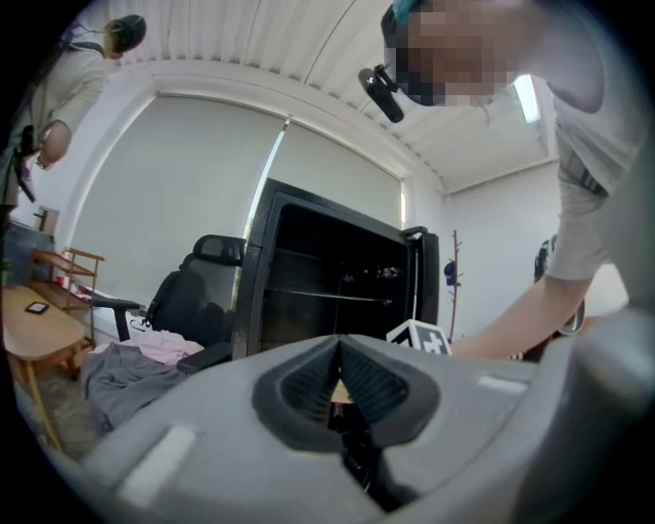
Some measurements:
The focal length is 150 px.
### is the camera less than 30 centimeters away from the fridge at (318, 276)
nope

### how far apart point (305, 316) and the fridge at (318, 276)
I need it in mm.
156

